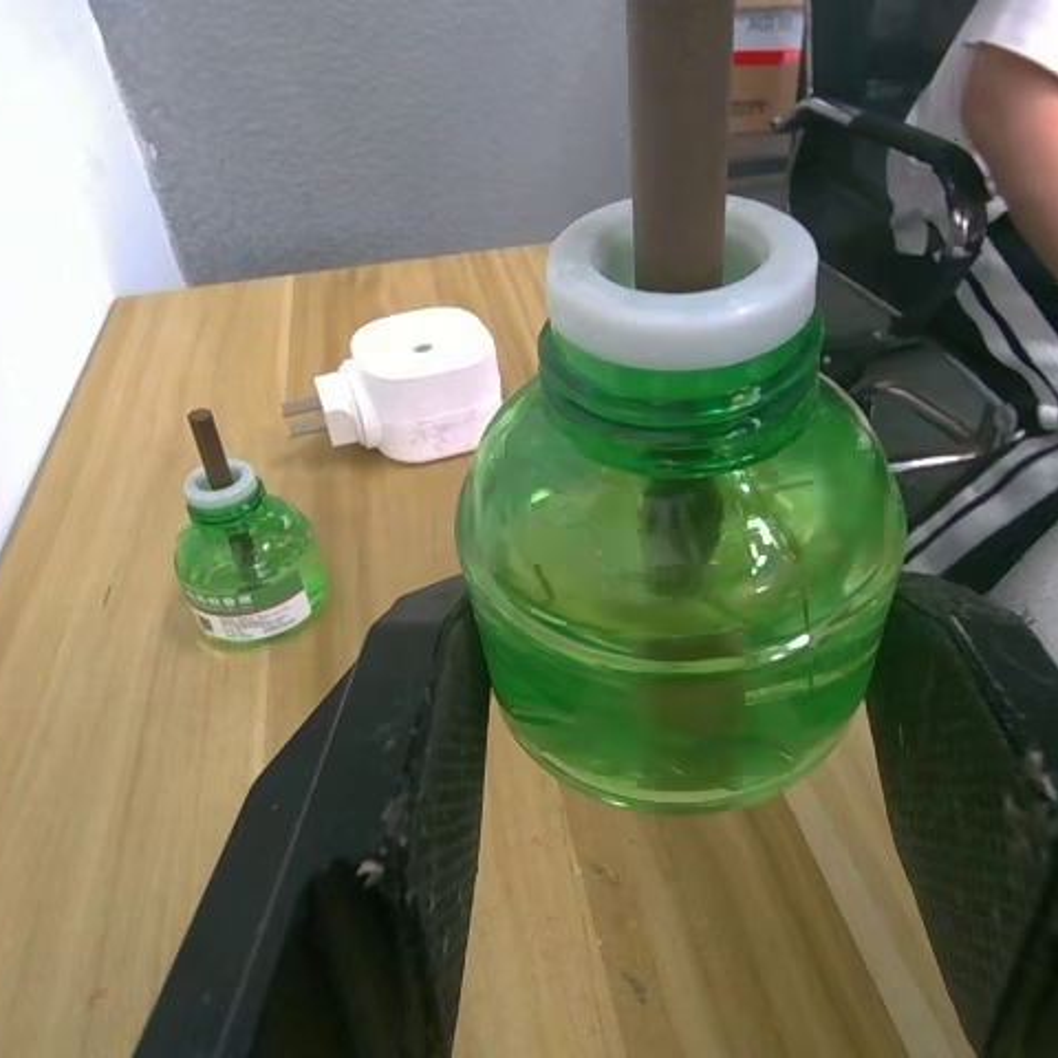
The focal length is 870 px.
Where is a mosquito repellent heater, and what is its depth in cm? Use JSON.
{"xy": [406, 382], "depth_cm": 32.4}
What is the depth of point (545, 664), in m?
0.077
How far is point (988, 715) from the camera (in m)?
0.066
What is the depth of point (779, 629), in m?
0.073
